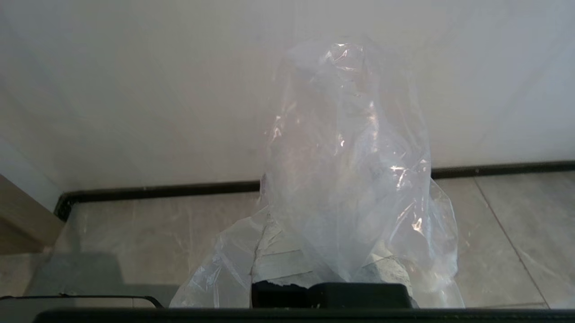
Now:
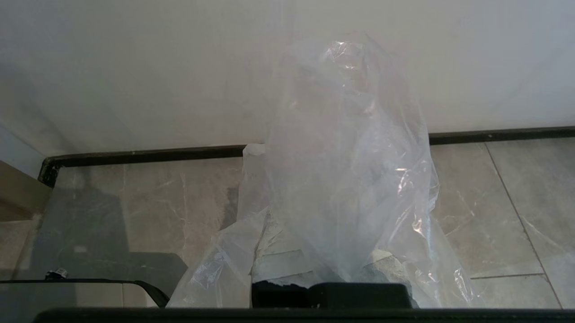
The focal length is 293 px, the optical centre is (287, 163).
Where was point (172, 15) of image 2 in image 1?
[192, 64]
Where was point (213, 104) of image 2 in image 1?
[221, 141]
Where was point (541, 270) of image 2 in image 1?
[541, 298]
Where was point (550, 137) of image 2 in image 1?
[533, 172]
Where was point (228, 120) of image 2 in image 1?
[234, 157]
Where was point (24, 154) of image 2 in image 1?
[45, 189]
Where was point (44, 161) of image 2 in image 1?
[60, 196]
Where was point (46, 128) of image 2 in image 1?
[69, 164]
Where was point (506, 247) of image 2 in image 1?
[504, 276]
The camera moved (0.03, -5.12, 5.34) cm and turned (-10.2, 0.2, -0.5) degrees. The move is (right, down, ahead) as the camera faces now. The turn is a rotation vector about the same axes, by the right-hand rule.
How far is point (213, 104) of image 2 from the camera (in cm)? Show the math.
In image 1: (221, 141)
Lens distortion: small
With the camera's turn undone = (221, 141) rotated by (10.2, -0.2, 0.5) degrees = (218, 87)
Disparity in y = 87 − 104 = -17 px
Pixels from centre = 87 − 163 = -76 px
Depth = (focal length × move down − pixels from centre × move ahead) ÷ disparity = (293 × (-5.12) − (-76) × 5.34) ÷ (-17) = (-1500.16 − (-405.84)) ÷ (-17) = -1094.32 ÷ (-17) = 64.4 cm
